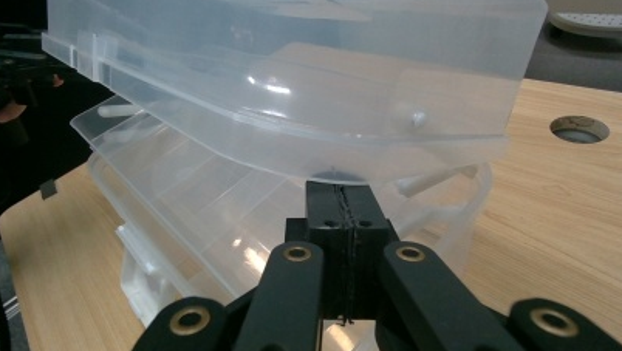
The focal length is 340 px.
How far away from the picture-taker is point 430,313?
0.056 m

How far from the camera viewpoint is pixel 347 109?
10.7cm

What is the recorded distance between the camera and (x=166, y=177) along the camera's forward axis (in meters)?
0.279

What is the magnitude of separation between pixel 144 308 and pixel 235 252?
0.078 metres

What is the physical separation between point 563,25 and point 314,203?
2007 mm

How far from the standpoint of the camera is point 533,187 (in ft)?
1.034

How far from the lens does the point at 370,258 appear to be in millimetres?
81

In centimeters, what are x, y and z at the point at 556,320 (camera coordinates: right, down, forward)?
(4.1, 2.4, 5.6)

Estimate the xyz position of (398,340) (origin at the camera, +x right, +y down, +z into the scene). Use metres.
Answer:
(0.018, 0.034, 0.069)

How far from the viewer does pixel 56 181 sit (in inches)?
20.19

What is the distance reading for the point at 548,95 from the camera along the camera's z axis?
0.410 m

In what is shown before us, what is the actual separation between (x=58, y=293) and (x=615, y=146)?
0.578m

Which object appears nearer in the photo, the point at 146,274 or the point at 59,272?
the point at 146,274

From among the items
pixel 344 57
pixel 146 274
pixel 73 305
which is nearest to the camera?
pixel 344 57

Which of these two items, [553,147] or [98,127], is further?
[553,147]

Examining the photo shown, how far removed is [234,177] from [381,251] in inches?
8.08

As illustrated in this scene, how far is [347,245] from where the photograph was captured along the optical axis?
8.1cm

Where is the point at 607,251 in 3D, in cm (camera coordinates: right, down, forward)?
(22.5, 5.8, 25.7)

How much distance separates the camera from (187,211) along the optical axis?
0.850 ft

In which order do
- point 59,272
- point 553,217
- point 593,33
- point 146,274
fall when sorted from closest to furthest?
1. point 146,274
2. point 553,217
3. point 59,272
4. point 593,33

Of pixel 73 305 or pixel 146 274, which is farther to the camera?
pixel 73 305

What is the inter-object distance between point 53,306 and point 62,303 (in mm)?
10
